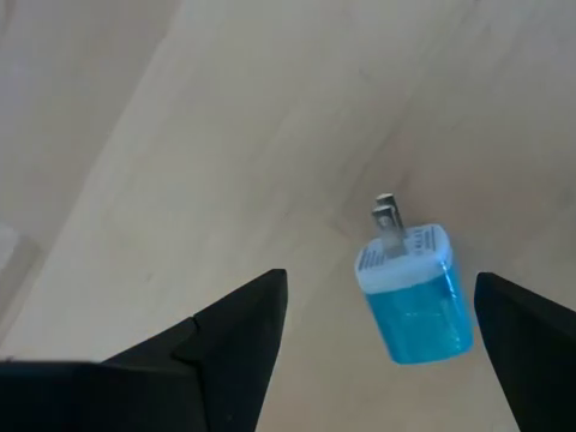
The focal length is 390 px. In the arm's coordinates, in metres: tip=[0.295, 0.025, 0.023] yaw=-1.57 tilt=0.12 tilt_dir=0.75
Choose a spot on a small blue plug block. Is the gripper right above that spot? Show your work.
Small blue plug block: pixel (417, 305)
Going straight down, the gripper lands at: (379, 281)
Offset right in the image ≈ 0.011 m
Offset up in the image ≈ -0.007 m
Image right, in the arm's axes = (cos(yaw), sin(yaw)) = (cos(-1.57), sin(-1.57)) = (0.001, -1.000)
Image up, in the arm's axes = (-sin(yaw), cos(yaw)) = (1.000, 0.001)
Move = offset right * image right + offset up * image up = 0.011 * (0.001, -1.000) + (-0.007) * (1.000, 0.001) = (-0.007, -0.011) m
Goal = tip + move = (0.295, 0.025) + (-0.007, -0.011) = (0.288, 0.014) m
Length of the move = sqrt((-0.007)^2 + (-0.011)^2) = 0.013 m
Lined up (within 0.02 m)? 0.013 < 0.02, so yes
